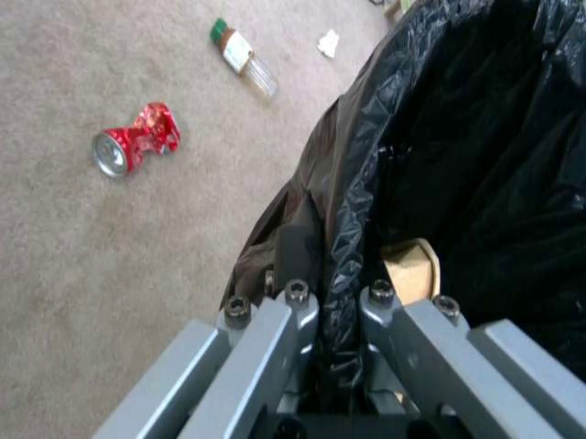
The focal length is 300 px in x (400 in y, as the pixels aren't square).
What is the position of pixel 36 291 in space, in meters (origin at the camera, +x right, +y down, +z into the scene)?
(-0.304, 0.064, 0.353)

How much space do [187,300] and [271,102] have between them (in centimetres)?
42.5

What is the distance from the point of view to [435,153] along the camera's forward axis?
0.600 feet

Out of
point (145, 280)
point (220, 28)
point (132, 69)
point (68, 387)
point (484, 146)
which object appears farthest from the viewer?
point (220, 28)

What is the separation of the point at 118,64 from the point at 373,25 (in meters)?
1.147

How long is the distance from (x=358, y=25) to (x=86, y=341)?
1231 mm

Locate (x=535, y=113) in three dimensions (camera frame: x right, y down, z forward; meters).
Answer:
(0.134, -0.044, 0.164)

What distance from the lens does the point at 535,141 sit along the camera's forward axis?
0.566ft

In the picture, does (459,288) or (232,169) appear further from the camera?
(232,169)

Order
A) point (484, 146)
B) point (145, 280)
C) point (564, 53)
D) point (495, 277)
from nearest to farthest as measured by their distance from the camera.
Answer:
point (564, 53) → point (484, 146) → point (495, 277) → point (145, 280)

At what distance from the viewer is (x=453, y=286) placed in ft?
0.715

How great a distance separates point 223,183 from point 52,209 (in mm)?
261

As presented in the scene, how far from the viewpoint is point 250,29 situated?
0.765 m

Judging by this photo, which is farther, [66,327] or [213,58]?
[213,58]

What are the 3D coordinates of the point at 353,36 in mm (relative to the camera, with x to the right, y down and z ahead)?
(236, -535, 1160)

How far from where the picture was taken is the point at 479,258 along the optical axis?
0.211m

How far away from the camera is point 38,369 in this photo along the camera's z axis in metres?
0.334

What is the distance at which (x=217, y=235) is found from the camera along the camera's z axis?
0.527 metres

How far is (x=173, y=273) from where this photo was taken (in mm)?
459

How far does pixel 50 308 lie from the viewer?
356mm

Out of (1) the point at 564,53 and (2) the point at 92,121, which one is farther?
(2) the point at 92,121

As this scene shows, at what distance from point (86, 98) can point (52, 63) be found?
5.6cm

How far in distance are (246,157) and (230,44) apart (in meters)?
0.187
